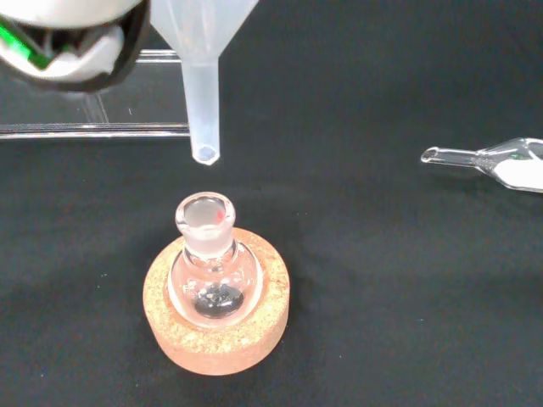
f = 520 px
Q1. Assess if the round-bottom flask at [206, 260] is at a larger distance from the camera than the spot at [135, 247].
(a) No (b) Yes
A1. (a) No

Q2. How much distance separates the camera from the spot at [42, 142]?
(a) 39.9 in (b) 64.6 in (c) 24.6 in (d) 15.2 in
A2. (d) 15.2 in

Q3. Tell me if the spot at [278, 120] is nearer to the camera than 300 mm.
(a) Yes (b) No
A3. (b) No

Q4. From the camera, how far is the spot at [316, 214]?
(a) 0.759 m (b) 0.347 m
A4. (b) 0.347 m

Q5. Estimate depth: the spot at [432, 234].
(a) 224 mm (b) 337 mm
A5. (b) 337 mm

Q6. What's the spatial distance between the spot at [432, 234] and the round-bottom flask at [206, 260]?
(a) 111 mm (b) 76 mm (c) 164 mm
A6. (c) 164 mm

